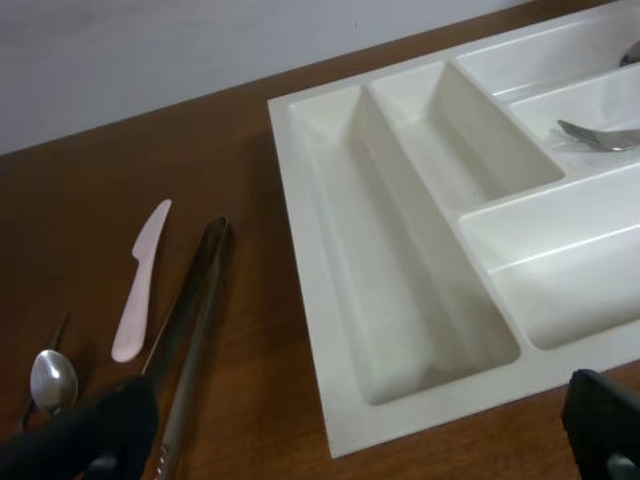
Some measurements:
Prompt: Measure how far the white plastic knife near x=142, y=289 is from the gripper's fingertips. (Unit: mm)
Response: Something like 283 mm.

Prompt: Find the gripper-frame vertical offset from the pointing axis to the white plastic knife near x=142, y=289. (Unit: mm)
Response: It's 103 mm down in the gripper's frame.

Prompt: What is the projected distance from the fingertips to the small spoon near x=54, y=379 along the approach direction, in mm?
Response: 126 mm forward.

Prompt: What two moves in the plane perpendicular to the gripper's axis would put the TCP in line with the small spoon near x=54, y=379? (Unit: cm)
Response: Move 18.7 cm to the left and 11.7 cm down.

